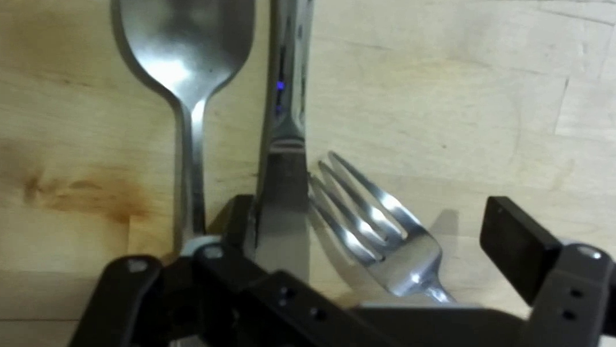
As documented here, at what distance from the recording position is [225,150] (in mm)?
152

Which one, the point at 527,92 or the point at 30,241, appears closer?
the point at 30,241

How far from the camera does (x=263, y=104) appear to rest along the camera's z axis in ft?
0.497

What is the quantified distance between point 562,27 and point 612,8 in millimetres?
23

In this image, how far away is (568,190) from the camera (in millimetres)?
189

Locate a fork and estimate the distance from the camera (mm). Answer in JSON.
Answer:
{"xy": [406, 256], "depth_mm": 161}

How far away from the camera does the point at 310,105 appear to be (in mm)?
155

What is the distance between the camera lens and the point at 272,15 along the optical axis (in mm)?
145

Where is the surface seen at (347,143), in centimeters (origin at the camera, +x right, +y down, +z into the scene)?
(1.5, -1.2, 16.2)

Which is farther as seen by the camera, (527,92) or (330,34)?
(527,92)

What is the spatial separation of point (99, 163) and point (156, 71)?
0.039 m

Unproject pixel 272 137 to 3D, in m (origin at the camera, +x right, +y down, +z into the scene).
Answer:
(-0.013, -0.013, 0.153)

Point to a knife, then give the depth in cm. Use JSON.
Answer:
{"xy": [285, 198], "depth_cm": 15.8}

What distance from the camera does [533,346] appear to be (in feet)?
0.247

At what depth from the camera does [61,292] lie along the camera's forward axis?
0.151 meters

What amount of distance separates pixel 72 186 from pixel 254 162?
0.209 ft

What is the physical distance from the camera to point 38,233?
0.474 feet

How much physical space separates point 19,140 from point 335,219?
0.374 feet
